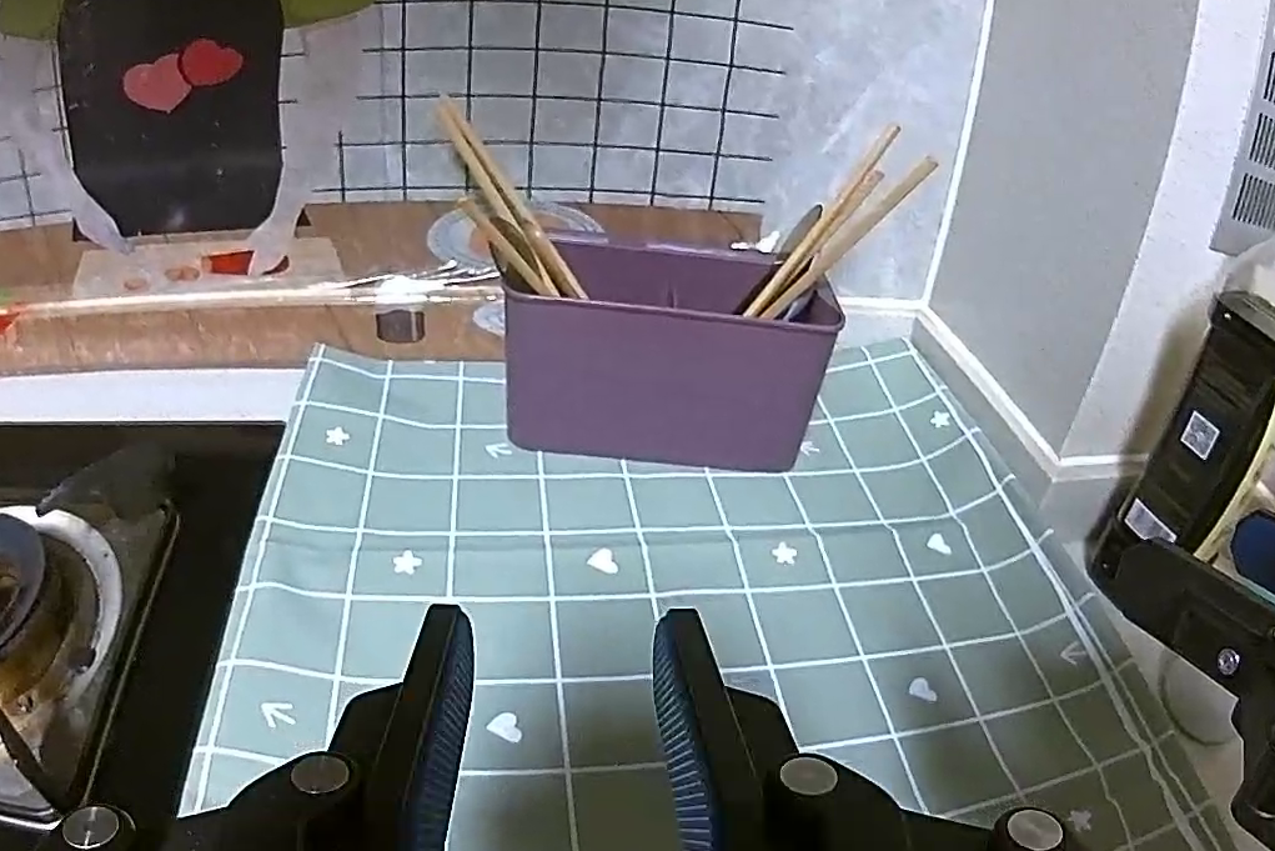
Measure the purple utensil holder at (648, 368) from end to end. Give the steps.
Physical size ≈ 17.9 cm
Endpoints: (505, 338), (825, 369)
Size in pixels = √((825 − 505)² + (369 − 338)²) = 321 px
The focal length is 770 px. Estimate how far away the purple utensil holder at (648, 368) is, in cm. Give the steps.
Distance = focal length × physical size ÷ size in pixels = 770 × 17.9 ÷ 321 = 42.9 cm
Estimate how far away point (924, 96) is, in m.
0.45
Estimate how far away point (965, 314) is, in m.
0.49
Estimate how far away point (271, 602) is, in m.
0.34
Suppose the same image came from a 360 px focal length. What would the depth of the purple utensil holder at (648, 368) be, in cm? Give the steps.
Distance = focal length × physical size ÷ size in pixels = 360 × 17.9 ÷ 321 = 20.1 cm
